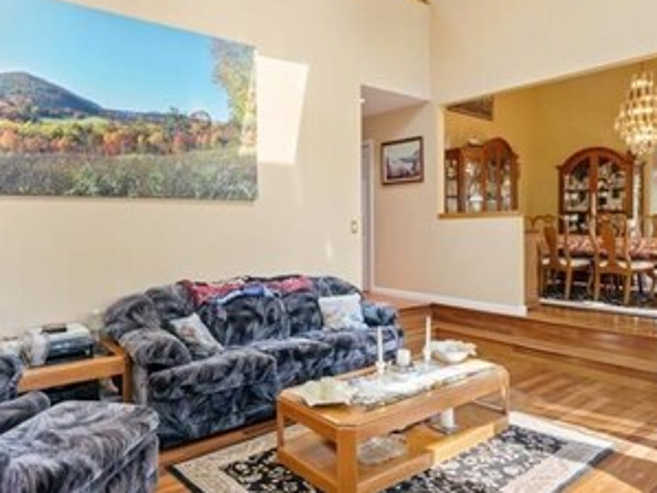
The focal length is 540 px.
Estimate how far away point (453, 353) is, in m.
3.380
